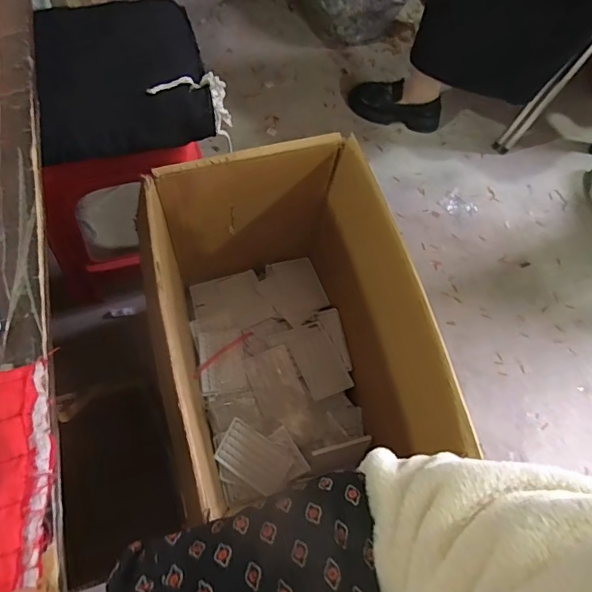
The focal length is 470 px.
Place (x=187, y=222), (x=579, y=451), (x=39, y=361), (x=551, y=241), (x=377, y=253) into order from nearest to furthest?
(x=39, y=361)
(x=377, y=253)
(x=187, y=222)
(x=579, y=451)
(x=551, y=241)

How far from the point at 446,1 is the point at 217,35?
0.689m

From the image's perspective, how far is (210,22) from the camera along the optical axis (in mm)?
1445

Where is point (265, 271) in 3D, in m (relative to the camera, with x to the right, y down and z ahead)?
(-0.074, -0.057, 1.063)

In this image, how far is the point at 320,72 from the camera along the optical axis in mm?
1398

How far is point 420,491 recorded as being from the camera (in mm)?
293

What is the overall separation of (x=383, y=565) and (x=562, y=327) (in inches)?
42.57

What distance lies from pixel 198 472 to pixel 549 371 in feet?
3.062

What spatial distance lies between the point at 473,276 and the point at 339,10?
2.874ft

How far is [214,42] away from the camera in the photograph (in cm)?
140.5

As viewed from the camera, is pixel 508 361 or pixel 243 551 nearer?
pixel 243 551

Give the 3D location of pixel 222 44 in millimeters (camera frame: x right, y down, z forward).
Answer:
(-231, -780, 1405)

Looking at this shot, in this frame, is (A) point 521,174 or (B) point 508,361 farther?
(A) point 521,174

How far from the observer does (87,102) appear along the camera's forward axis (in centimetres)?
67.3

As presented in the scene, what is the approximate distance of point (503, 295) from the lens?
1.218 metres

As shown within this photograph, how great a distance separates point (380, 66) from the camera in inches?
56.81

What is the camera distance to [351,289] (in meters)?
0.881

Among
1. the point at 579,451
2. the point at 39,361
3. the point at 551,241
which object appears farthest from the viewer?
the point at 551,241

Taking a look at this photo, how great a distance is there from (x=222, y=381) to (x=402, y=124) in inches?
35.80

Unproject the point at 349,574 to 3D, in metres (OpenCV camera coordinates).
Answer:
(0.030, 0.165, 0.296)

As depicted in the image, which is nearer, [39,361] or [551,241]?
[39,361]

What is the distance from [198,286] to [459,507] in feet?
2.734

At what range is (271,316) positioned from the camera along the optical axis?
1019 millimetres
